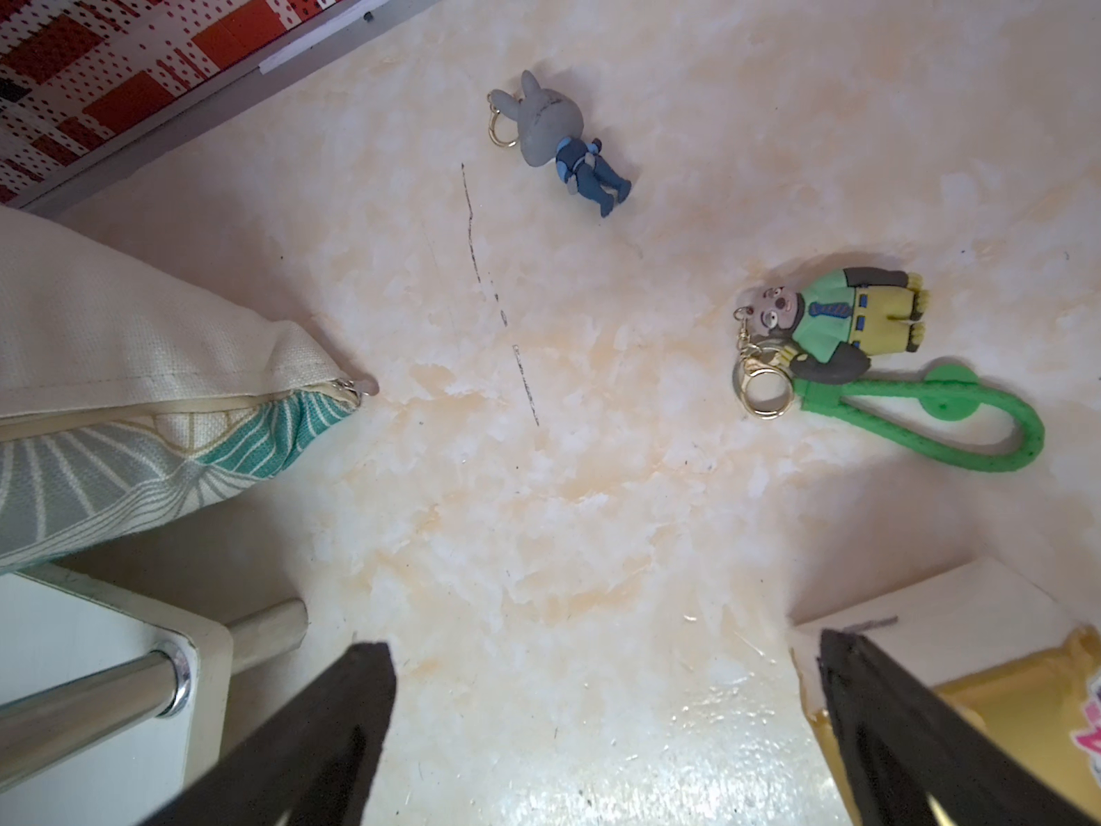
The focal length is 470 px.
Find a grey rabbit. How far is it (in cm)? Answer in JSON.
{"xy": [545, 114], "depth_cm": 22.3}
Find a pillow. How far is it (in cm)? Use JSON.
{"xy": [123, 398], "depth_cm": 19.3}
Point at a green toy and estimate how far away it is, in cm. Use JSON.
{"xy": [796, 349], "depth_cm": 20.4}
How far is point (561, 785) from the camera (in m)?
0.230
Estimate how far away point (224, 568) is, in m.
0.294
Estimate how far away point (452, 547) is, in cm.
25.4
